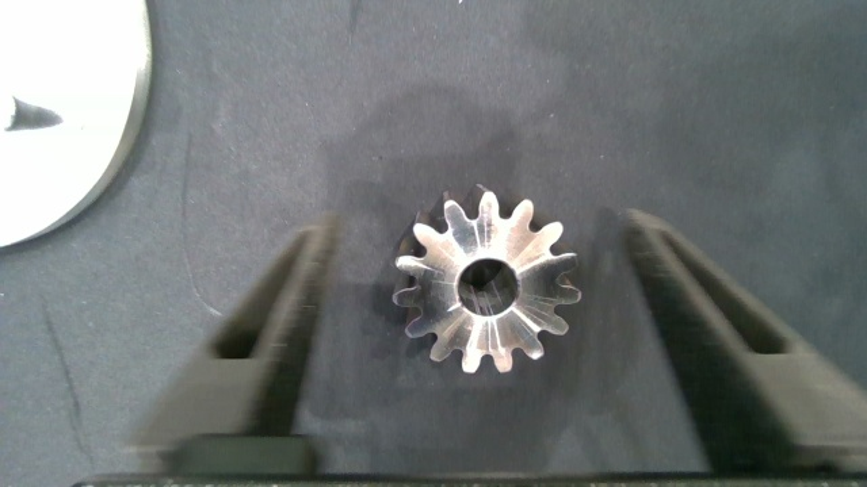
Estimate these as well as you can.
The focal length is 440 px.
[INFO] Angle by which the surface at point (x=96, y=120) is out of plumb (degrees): 87°
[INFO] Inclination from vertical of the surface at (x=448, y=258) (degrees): 88°
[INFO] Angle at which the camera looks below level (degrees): 79°
